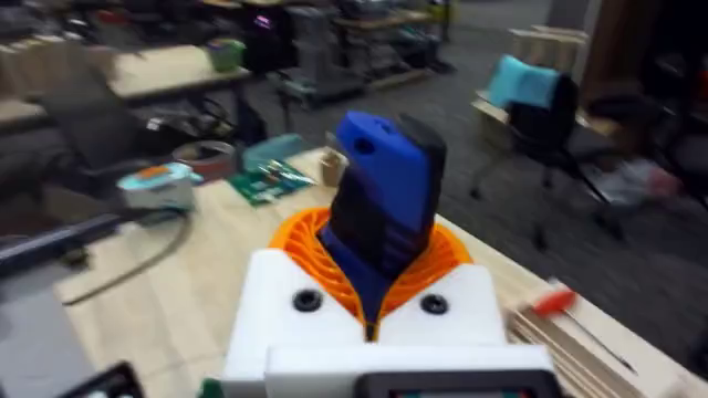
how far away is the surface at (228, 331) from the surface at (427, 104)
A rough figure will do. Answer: 383 centimetres
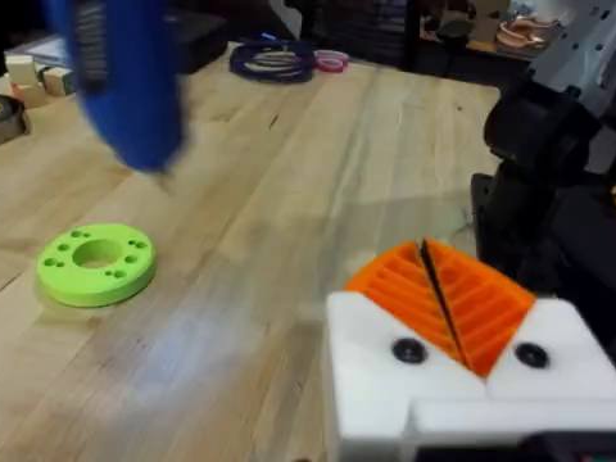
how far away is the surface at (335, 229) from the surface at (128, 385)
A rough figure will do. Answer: 25 centimetres
